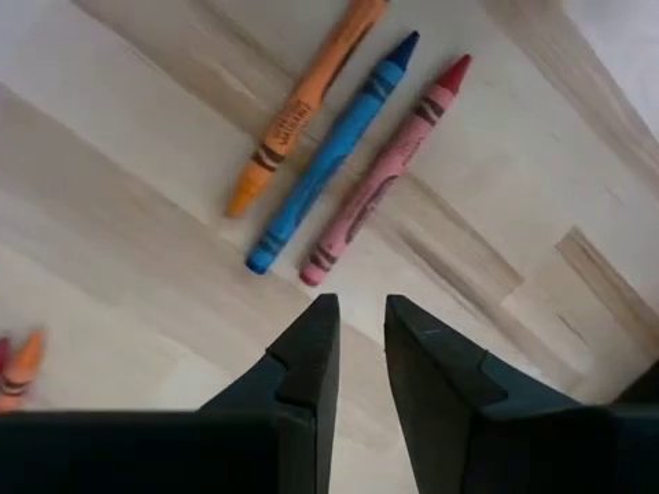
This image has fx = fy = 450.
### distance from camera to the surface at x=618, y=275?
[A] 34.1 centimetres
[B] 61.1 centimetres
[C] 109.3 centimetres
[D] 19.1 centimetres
D

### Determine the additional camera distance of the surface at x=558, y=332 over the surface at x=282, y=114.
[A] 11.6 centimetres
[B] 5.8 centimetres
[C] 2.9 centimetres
B

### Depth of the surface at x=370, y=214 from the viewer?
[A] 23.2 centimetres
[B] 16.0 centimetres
B

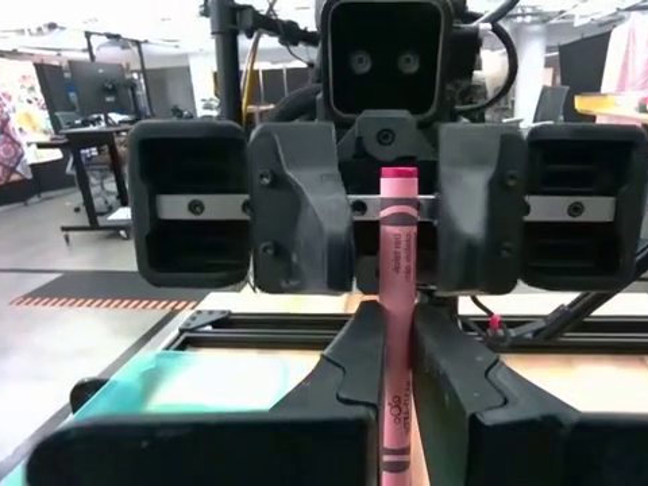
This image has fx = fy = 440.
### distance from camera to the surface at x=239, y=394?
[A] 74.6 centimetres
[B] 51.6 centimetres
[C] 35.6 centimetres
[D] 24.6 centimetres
B

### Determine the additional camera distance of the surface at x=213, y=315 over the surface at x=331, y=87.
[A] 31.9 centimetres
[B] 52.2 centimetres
B

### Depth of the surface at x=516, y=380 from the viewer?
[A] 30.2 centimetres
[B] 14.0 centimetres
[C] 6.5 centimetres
C

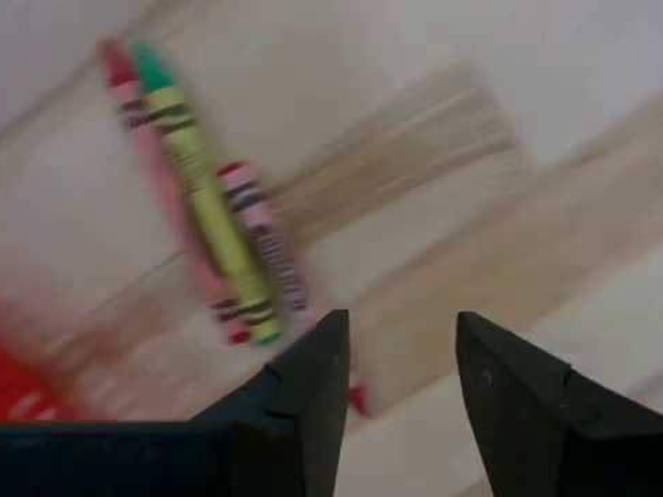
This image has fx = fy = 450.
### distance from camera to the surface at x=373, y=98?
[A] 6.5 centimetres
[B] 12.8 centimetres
B

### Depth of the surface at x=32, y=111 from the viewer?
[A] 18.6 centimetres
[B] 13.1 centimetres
B

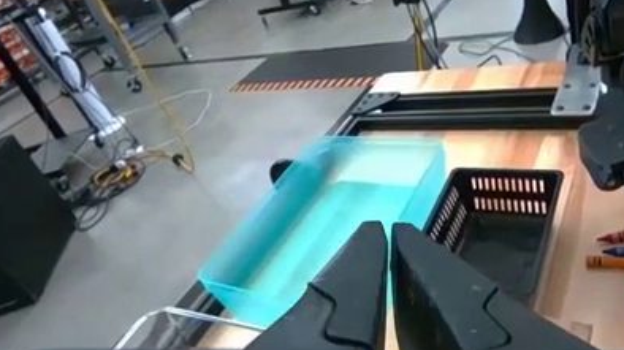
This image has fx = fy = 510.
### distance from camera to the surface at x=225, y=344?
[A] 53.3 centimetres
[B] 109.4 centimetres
A

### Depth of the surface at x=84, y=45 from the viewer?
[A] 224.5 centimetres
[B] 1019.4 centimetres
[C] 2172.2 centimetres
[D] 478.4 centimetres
D

